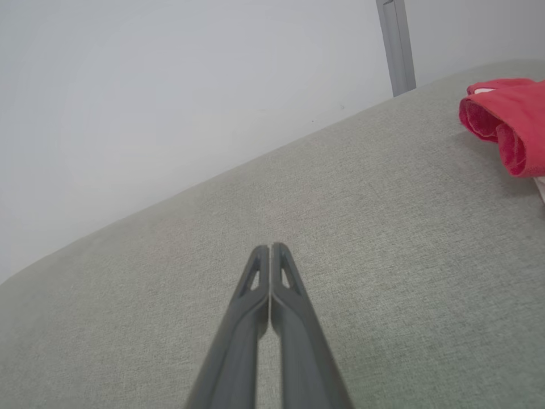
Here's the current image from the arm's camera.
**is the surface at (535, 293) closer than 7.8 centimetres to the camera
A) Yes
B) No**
B) No

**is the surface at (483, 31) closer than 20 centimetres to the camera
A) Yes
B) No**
B) No

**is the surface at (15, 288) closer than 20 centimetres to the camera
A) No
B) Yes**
A) No

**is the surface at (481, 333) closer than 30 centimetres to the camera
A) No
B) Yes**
B) Yes

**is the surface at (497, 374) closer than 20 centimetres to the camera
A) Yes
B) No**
A) Yes

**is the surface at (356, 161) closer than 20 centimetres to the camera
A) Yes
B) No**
B) No

